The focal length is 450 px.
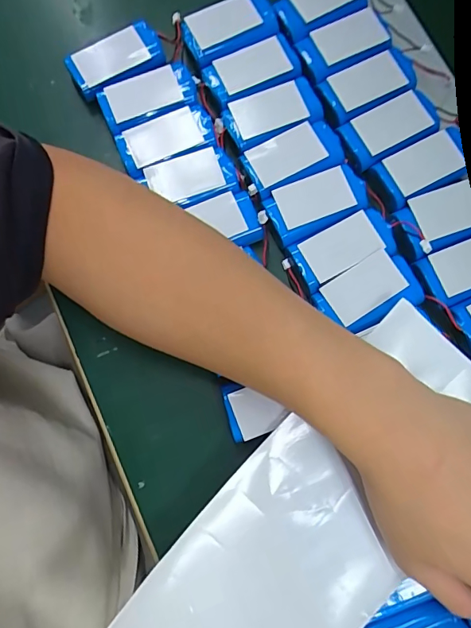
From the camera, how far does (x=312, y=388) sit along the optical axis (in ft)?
0.737

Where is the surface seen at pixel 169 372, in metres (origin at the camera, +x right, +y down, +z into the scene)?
(-0.046, 0.041, 0.312)

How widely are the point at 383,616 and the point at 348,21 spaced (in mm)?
392

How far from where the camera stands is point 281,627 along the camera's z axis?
25.8 centimetres

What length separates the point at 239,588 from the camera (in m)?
0.262

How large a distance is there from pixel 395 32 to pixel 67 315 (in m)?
0.306

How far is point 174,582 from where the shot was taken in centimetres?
25.9

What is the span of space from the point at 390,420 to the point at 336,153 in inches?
7.30

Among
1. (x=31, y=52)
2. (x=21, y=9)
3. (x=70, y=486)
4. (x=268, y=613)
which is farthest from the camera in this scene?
(x=31, y=52)

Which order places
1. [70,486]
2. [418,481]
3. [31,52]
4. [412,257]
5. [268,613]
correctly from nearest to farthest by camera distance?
[418,481] → [268,613] → [412,257] → [70,486] → [31,52]

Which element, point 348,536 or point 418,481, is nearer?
point 418,481

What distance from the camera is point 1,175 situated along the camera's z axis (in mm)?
227

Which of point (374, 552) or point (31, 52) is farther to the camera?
point (31, 52)

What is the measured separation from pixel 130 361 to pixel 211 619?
0.534ft

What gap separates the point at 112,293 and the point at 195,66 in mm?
193

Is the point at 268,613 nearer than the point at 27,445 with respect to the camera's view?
Yes

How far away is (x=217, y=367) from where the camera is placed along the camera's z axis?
0.817 ft

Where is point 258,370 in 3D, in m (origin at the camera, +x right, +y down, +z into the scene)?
(0.012, 0.029, 0.231)

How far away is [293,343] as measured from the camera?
0.226 meters

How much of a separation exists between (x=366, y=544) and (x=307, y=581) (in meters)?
0.040

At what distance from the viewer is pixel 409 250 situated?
0.299m

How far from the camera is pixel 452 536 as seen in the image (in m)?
0.208

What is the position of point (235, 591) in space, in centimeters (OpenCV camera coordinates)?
(0.0, 16.2, 26.2)
